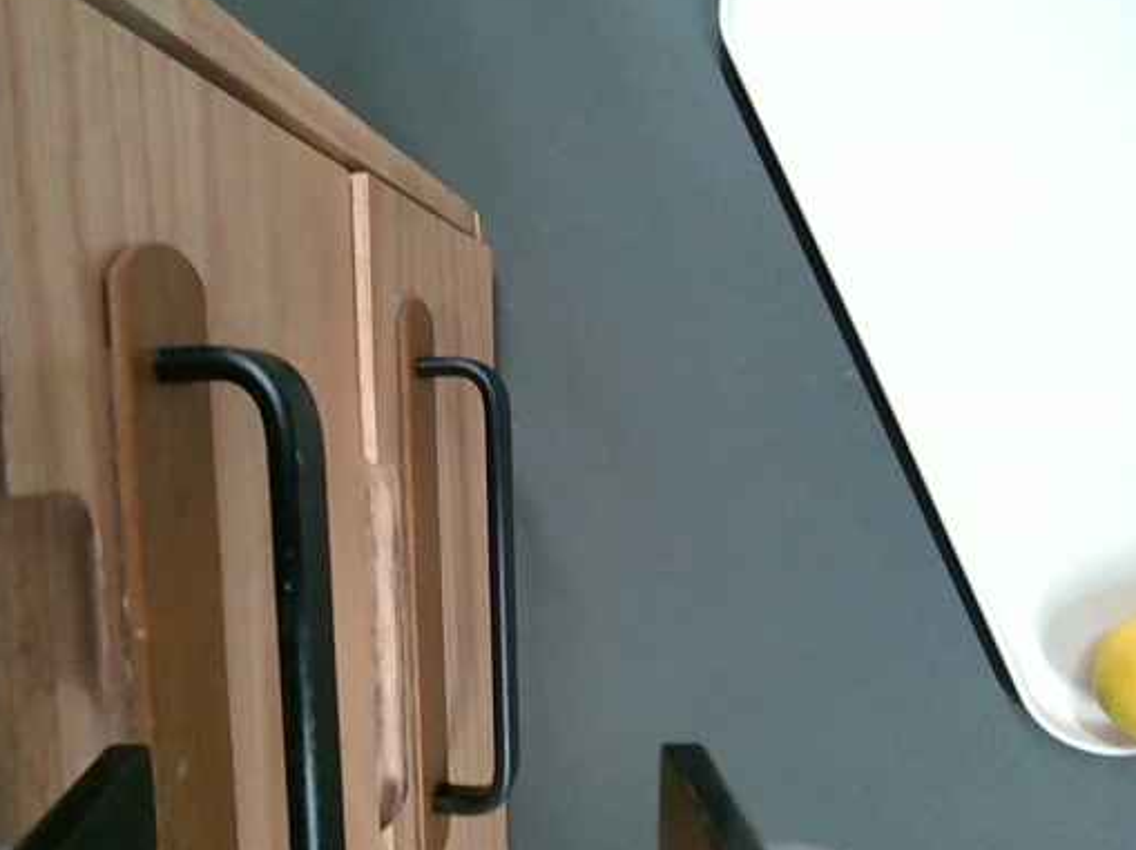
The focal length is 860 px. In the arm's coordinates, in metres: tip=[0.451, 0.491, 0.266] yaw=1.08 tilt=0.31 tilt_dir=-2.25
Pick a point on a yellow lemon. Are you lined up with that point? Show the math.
Yellow lemon: pixel (1123, 674)
Going straight down, the gripper lands at: (610, 528)
Error right in the image ≈ 0.205 m
Error up in the image ≈ -0.049 m
Image right, in the arm's axes = (cos(yaw), sin(yaw)) = (cos(1.08), sin(1.08)) = (0.471, 0.882)
Image up, in the arm's axes = (-sin(yaw), cos(yaw)) = (-0.882, 0.471)
Move = error right × image right + error up × image up = 0.205 × (0.471, 0.882) + (-0.049) × (-0.882, 0.471) = (0.140, 0.158) m
New position = tip + move = (0.451, 0.491) + (0.140, 0.158) = (0.591, 0.649) m
Distance to move = √(0.140² + 0.158²) = 0.211 m
Lined up (within 0.02 m)? 0.211 ≥ 0.02, so no
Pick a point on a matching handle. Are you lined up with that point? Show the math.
Matching handle: pixel (454, 797)
Going straight down, the gripper lands at: (610, 528)
Error right in the image ≈ -0.041 m
Error up in the image ≈ -0.083 m
Image right, in the arm's axes = (cos(yaw), sin(yaw)) = (cos(1.08), sin(1.08)) = (0.471, 0.882)
Image up, in the arm's axes = (-sin(yaw), cos(yaw)) = (-0.882, 0.471)
Move = error right × image right + error up × image up = -0.041 × (0.471, 0.882) + (-0.083) × (-0.882, 0.471) = (0.054, -0.075) m
New position = tip + move = (0.451, 0.491) + (0.054, -0.075) = (0.505, 0.416) m
Distance to move = √(0.054² + (-0.075)²) = 0.092 m
Lined up (within 0.02 m)? 0.092 ≥ 0.02, so no
